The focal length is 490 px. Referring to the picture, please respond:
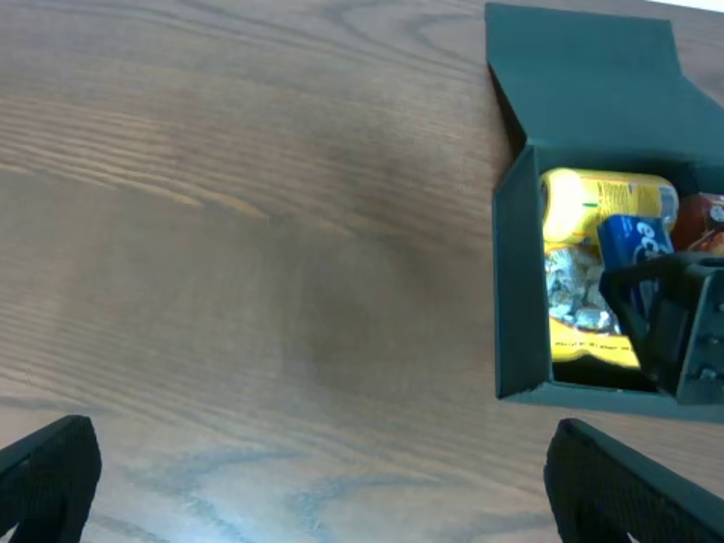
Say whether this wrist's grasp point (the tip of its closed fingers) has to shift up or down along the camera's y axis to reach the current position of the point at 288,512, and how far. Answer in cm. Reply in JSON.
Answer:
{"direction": "down", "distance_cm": 13.6}

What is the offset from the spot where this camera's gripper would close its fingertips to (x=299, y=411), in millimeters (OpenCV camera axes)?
(-38, 71, 271)

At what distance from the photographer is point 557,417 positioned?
38.7 cm

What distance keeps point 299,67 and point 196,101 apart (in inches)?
4.22

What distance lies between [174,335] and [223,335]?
0.039 meters

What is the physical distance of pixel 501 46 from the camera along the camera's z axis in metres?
0.518

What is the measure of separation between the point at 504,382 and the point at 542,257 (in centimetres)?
10.4

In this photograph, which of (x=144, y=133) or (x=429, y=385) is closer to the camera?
(x=429, y=385)

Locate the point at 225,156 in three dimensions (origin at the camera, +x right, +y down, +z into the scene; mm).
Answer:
(-125, -105, 437)

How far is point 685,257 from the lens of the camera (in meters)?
0.249

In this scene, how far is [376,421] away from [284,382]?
0.075 meters

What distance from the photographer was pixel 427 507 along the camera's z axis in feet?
1.157

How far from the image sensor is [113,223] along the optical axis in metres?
0.402

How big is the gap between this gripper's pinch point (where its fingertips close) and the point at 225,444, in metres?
0.287

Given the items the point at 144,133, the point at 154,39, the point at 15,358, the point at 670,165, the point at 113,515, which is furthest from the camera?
the point at 154,39

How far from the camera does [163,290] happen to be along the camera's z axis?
38.6cm

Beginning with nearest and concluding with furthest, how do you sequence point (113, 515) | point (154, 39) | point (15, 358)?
point (113, 515), point (15, 358), point (154, 39)

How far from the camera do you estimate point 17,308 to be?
367mm

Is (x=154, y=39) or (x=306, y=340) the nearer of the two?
(x=306, y=340)

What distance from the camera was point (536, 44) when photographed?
0.524 meters

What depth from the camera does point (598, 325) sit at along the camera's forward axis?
0.373 metres

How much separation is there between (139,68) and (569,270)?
43.1 centimetres

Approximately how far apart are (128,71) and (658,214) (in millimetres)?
474

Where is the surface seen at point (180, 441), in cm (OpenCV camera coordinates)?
(-13.3, 12.4, 34.7)

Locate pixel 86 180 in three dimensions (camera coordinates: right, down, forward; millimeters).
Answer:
(-244, -81, 413)

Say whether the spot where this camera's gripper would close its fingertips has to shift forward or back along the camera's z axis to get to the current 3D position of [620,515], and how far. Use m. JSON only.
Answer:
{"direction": "back", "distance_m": 0.018}
